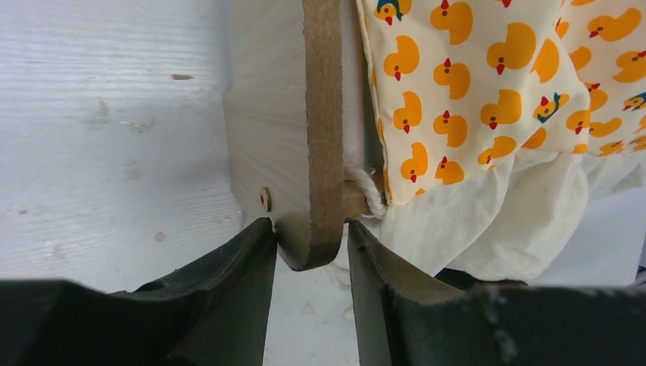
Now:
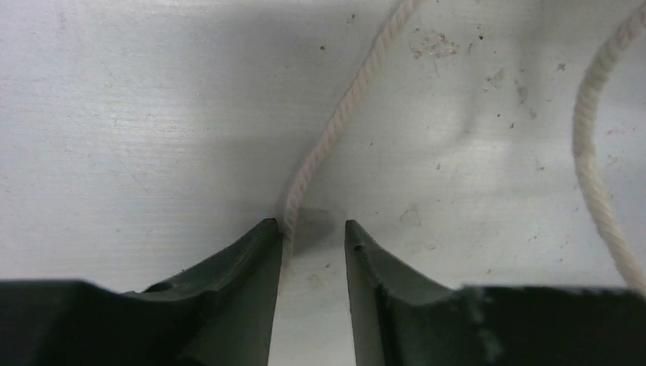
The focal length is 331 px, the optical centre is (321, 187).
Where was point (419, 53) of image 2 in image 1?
hidden
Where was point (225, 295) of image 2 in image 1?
on the gripper
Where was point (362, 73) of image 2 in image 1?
hidden
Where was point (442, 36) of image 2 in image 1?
hidden
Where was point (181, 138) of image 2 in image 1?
hidden
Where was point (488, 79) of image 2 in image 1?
hidden
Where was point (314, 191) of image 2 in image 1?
hidden
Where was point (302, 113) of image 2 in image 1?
hidden
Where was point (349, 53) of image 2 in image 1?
hidden
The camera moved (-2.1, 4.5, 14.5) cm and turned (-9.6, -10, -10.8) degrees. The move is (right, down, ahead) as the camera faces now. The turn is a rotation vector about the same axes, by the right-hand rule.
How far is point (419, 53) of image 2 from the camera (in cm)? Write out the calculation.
Match in image 1: hidden, so can't triangulate
Depth by eye ~ 13.1 cm
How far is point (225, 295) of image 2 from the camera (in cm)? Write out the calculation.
Match in image 1: it moves with the camera, so can't triangulate
Depth by eye ~ 7.2 cm
